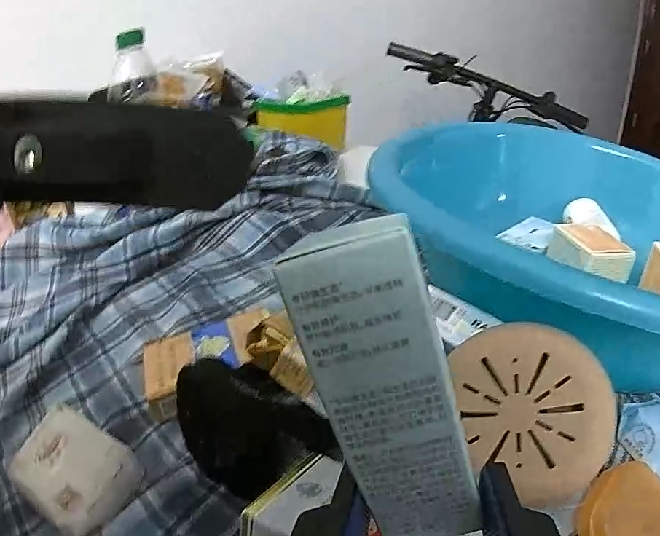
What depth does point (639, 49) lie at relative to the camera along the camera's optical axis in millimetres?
2932

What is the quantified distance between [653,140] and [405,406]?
4.33 metres

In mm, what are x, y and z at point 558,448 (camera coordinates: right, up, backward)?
(87, -68, -145)

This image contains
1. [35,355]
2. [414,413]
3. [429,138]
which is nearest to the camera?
[414,413]

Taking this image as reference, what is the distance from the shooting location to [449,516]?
0.09 m

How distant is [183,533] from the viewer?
0.17 metres

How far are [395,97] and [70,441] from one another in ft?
4.15

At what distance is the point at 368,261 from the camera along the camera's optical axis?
0.08 metres

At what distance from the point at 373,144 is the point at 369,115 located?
9.1 cm

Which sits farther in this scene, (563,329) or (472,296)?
(472,296)

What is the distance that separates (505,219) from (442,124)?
109mm

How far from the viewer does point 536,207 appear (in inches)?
16.08

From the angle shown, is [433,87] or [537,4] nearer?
[433,87]

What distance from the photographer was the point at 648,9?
2.70 m

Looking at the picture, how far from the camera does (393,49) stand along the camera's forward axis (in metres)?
0.90

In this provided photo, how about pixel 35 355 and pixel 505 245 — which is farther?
pixel 35 355

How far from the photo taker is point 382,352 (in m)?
0.08

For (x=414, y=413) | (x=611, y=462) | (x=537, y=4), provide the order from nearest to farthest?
1. (x=414, y=413)
2. (x=611, y=462)
3. (x=537, y=4)

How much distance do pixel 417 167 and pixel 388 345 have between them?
288 mm

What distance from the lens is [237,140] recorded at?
7.8cm

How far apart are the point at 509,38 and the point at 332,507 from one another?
1920 mm

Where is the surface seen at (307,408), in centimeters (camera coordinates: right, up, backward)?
(-1.1, -6.2, -19.6)

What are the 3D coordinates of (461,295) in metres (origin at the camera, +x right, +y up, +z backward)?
(0.068, -0.013, -0.227)
